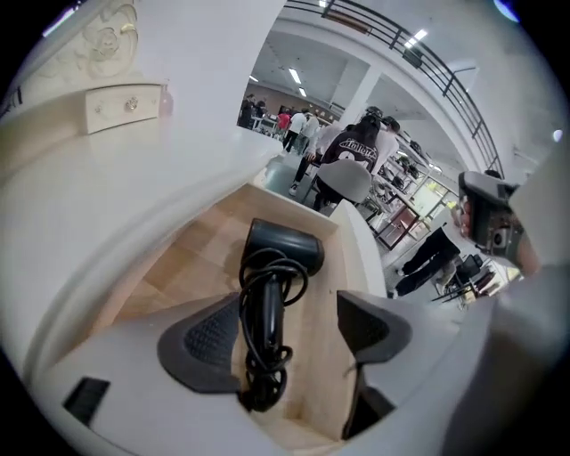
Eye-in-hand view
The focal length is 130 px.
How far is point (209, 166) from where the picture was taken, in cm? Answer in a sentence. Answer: That's 12.4 cm.
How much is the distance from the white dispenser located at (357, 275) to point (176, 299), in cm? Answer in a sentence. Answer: I can't spot any white dispenser.
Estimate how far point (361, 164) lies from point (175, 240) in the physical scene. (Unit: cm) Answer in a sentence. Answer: It comes to 114.5 cm.
